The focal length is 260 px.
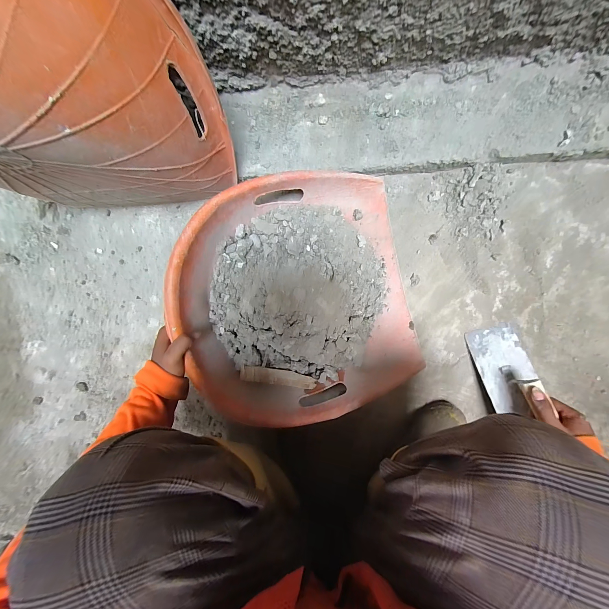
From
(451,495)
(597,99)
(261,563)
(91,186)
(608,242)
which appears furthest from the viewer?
(608,242)

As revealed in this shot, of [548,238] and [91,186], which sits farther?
[548,238]

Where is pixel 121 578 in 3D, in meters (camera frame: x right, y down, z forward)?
(-0.120, 0.179, 0.169)

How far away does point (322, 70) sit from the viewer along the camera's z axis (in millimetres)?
412

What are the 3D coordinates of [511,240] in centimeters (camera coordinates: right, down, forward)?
(41.0, -12.7, 51.4)

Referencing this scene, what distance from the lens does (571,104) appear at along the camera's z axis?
436 mm

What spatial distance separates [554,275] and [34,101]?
2.647 ft

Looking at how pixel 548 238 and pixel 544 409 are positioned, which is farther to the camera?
pixel 548 238

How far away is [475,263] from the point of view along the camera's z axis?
520 mm

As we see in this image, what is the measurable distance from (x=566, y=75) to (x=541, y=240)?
10.51 inches

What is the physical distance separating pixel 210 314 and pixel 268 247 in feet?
0.551

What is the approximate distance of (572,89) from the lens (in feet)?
1.436

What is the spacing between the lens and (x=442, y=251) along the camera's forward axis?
52.6 centimetres

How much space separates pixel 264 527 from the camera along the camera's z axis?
12.00 inches

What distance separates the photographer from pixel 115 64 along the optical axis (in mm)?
246

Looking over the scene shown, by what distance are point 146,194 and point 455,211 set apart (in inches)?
22.46

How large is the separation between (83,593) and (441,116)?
2.286 feet

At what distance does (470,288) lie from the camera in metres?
0.531

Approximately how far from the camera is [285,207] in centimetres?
48.3

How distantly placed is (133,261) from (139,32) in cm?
41.5

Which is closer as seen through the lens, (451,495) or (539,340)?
(451,495)

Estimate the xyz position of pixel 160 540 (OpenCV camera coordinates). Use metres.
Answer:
(-0.104, 0.171, 0.188)

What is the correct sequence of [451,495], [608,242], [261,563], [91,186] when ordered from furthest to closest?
[608,242] > [91,186] > [261,563] > [451,495]
